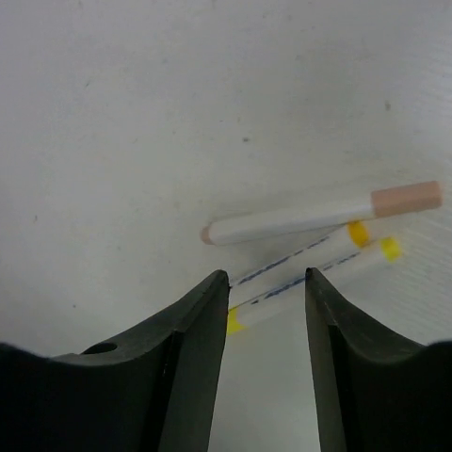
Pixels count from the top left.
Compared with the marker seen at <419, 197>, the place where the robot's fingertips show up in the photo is lower.
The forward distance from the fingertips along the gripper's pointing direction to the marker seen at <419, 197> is 39 mm.
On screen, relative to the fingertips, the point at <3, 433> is lower.
